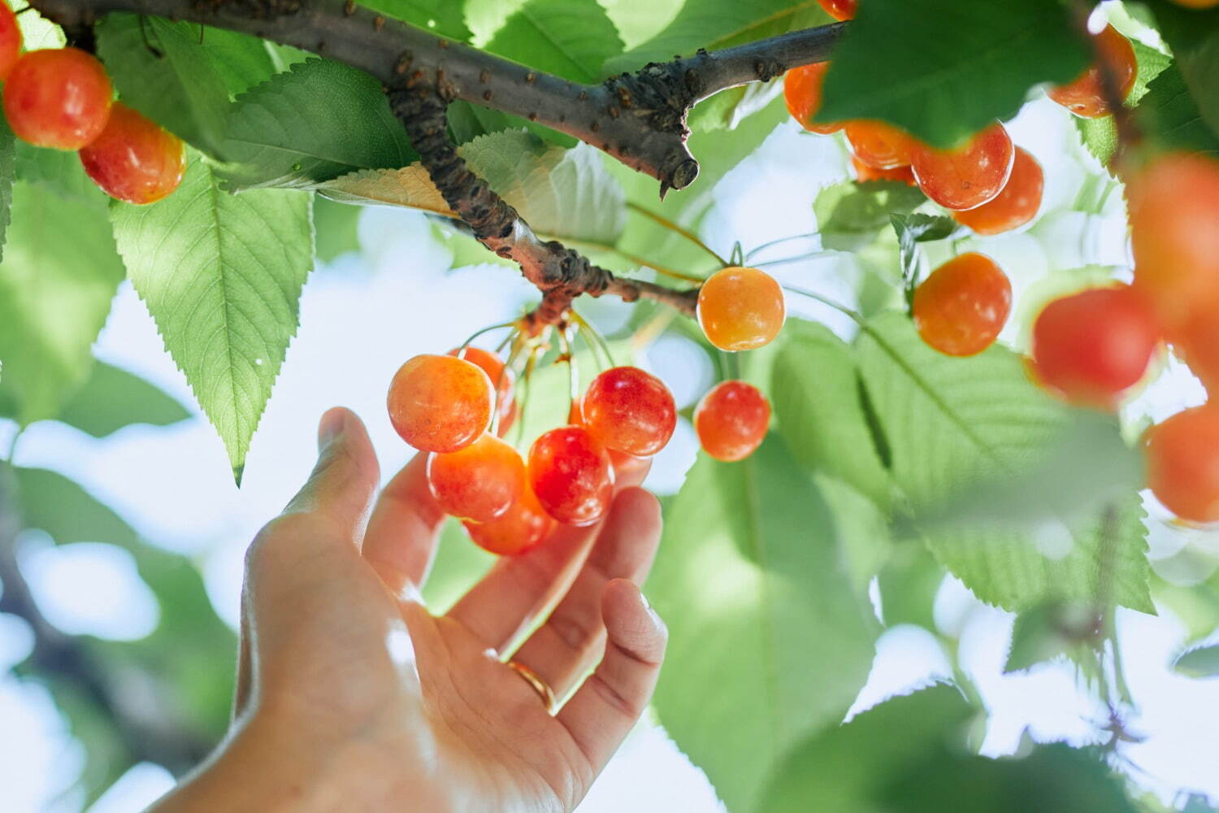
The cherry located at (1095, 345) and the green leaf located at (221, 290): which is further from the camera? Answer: the green leaf
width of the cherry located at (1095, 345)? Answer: roughly 0.9 inches
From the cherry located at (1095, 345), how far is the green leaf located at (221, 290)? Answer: roughly 8.5 inches
